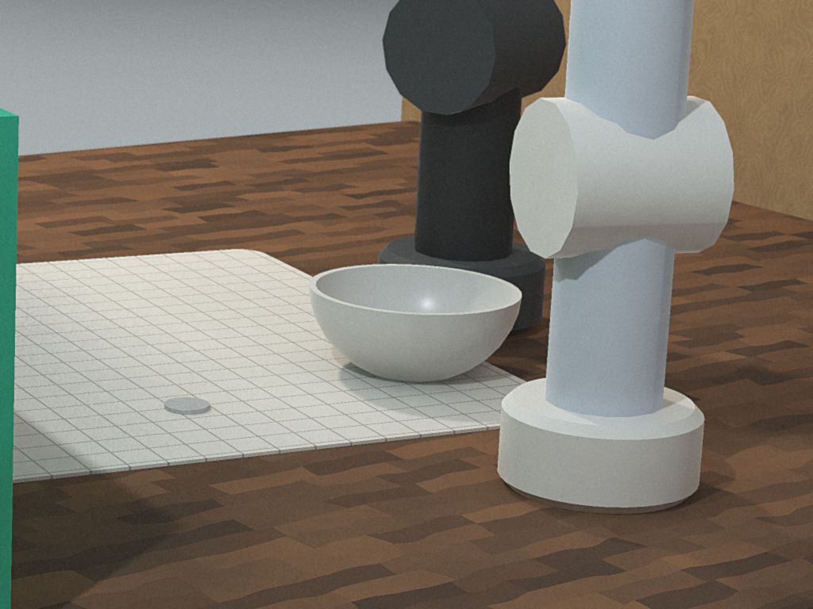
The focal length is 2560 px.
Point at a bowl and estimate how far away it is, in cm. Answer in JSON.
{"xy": [414, 333], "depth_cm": 111.5}
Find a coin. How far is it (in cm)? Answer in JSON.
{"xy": [186, 405], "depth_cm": 108.3}
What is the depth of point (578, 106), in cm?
96.4
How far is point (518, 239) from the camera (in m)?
1.459
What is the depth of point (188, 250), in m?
1.384
